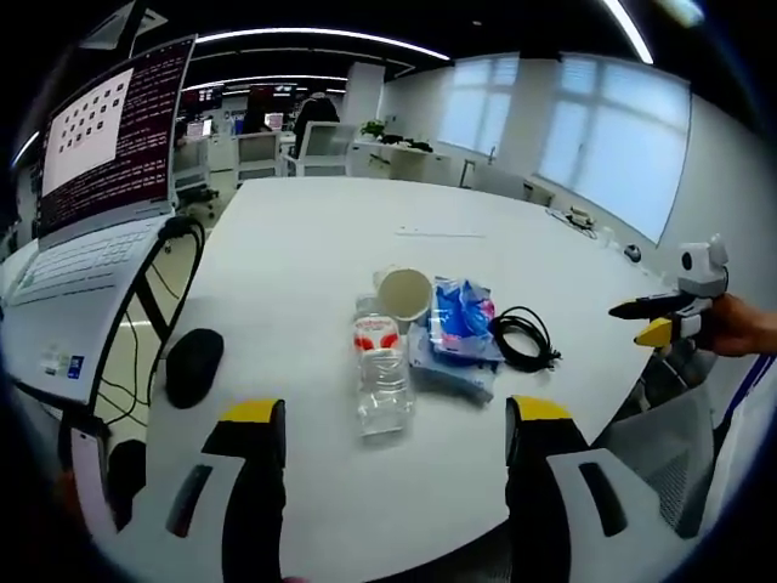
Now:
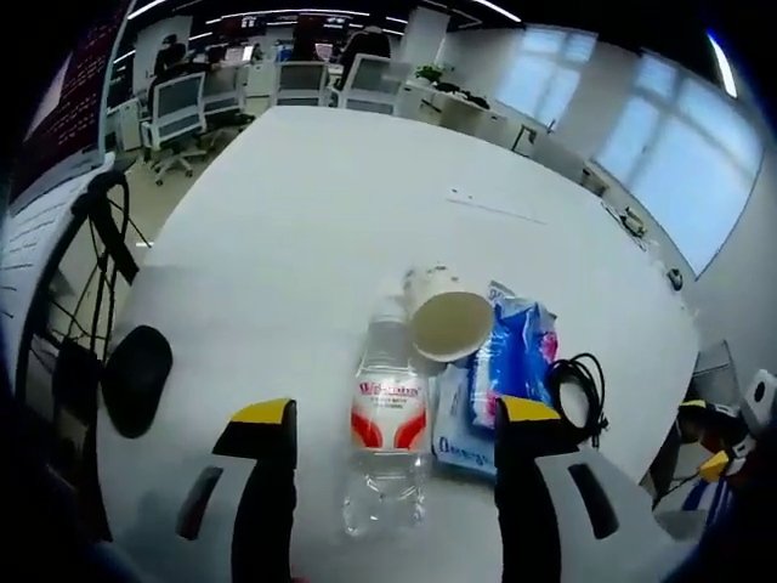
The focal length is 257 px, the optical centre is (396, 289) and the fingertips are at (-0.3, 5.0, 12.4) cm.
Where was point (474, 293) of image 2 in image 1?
[414, 270]
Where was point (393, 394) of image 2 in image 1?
[375, 324]
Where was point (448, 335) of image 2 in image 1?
[405, 301]
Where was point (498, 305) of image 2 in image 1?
[439, 287]
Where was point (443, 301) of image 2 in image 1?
[395, 277]
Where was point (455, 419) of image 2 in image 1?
[422, 351]
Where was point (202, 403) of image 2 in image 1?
[246, 377]
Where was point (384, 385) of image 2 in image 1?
[369, 320]
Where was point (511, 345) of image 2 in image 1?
[455, 310]
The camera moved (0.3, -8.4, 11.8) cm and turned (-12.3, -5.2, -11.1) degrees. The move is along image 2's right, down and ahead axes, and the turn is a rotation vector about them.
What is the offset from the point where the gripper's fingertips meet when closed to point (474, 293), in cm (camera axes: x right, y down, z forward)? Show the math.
In image 1: (414, 270)
Lens distortion: small
With the camera's turn undone = (414, 270) rotated by (12.3, 5.2, 11.1) degrees = (448, 219)
Shift in y = 219 - 293 = -74 px
Pixels from centre = 219 - 289 = -70 px
Depth = (focal length * move down - pixels from centre * move ahead) / shift = (257 * (-8.4) - (-70) * 11.8) / (-74) = (-2158.8 - (-826)) / (-74) = -1332.8 / (-74) = 18.0 cm
Right of the camera = (x - centre x) * depth / focal length = (474 - 396) * 18.0 / 257 = 5.5 cm
Down from the camera = (y - centre y) * depth / focal length = (293 - 289) * 18.0 / 257 = 0.3 cm
Offset = (right, down, depth) - fingertips = (5.5, 0.3, 18.0) - (-0.3, 5.0, 12.4) = (5.8, -4.7, 5.6) cm
Between the fingers? no
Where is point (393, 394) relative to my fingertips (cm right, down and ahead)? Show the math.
In image 1: (375, 324)
Lens distortion: small
With the camera's turn undone = (375, 324) rotated by (12.3, 5.2, 11.1) degrees = (397, 266)
Shift in y = 266 - 394 = -128 px
Pixels from centre = 266 - 289 = -23 px
Depth = (focal length * move down - pixels from centre * move ahead) / shift = (257 * (-8.4) - (-23) * 11.8) / (-128) = (-2158.8 - (-271.4)) / (-128) = -1887.4 / (-128) = 14.7 cm
Right of the camera: about -0.2 cm
Down from the camera: about 6.4 cm
Offset = (right, down, depth) - fingertips = (-0.2, 6.4, 14.7) - (-0.3, 5.0, 12.4) = (0.1, 1.4, 2.3) cm
Between the fingers? no
